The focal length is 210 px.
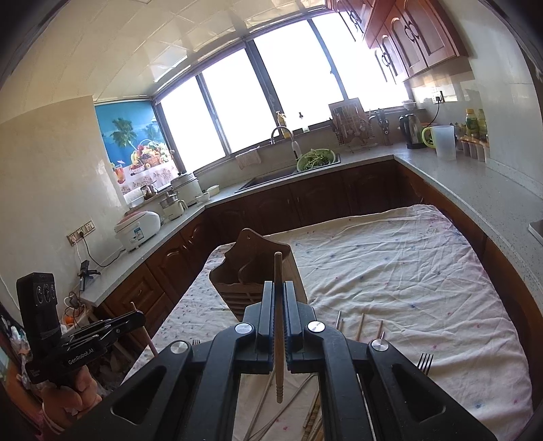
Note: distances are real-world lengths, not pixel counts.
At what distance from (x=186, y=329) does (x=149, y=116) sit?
8.248ft

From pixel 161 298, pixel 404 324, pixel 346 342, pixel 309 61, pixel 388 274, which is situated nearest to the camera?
pixel 346 342

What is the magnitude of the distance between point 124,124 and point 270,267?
229.0 centimetres

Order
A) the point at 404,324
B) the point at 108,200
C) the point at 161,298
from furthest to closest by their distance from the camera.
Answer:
the point at 108,200, the point at 161,298, the point at 404,324

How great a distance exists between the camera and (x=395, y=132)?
1300 millimetres

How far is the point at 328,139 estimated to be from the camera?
1.613 metres

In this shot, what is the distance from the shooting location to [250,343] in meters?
0.074

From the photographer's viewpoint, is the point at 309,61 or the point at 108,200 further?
the point at 309,61

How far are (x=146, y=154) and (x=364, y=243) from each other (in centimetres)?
227.6

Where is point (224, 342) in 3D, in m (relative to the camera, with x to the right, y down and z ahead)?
(-0.019, 0.041, 0.068)

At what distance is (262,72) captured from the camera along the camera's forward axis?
63.40 inches

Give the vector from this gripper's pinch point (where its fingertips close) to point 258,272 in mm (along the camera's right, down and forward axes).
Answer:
(-33, 36, 244)

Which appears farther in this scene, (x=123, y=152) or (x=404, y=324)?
(x=123, y=152)

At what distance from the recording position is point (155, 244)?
3.743 ft

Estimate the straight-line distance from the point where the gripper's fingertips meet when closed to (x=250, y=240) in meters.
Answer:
0.255

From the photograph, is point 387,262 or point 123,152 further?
point 123,152

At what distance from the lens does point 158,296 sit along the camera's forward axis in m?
1.075

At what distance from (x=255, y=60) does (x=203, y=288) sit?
2.119 metres

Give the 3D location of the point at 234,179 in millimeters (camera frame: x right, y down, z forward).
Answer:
(-422, -538, 2042)

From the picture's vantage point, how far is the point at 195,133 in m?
2.102

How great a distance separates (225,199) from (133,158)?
3.902 feet

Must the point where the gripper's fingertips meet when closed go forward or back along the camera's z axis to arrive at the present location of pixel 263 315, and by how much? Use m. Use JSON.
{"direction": "back", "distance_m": 0.041}

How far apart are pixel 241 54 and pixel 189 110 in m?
0.876

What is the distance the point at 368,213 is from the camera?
1.304 meters

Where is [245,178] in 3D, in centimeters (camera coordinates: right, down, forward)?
(-30.4, -53.4, 200.0)

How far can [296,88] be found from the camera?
1632 mm

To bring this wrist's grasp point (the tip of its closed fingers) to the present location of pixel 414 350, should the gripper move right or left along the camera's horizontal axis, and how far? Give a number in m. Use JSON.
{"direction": "right", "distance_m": 0.206}
